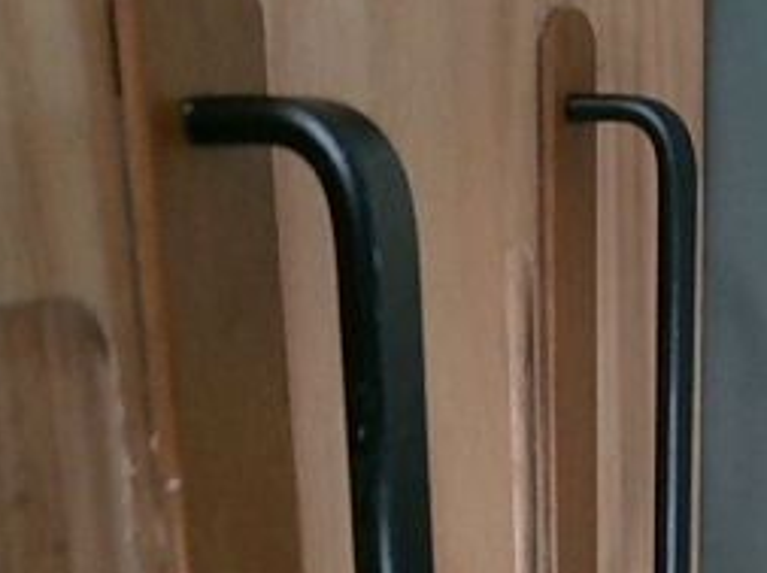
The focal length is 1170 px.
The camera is 41.1cm above the table.
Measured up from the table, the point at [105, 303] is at 29.1cm.
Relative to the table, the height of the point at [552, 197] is 14.0cm.
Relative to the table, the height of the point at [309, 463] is 25.0cm.
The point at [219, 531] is 27.6cm above the table.
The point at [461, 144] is 18.4cm above the table.
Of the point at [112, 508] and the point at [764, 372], the point at [764, 372] is lower.
